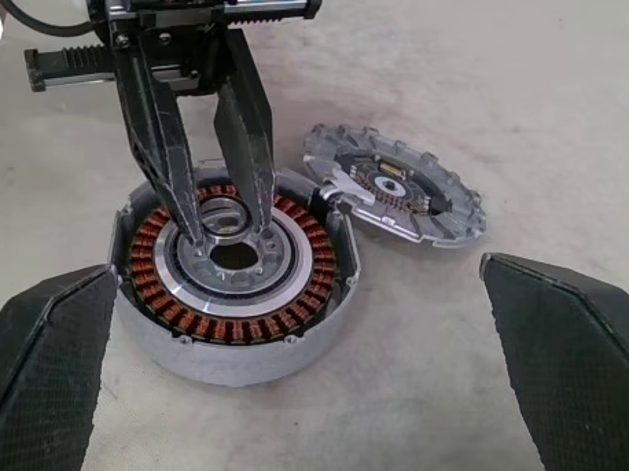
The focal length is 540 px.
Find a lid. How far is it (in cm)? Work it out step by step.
Location: (394, 186)
Edge pixels: (305, 146), (484, 226)
Apparent size = sqrt((484 - 305)^2 + (226 - 146)^2) = 196 px
True size ≈ 8.8 cm
Depth = focal length * true size / apparent size = 540 * 8.8 / 196 = 24.2 cm
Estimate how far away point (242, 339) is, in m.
0.18
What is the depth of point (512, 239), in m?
0.25
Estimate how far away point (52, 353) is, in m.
0.07
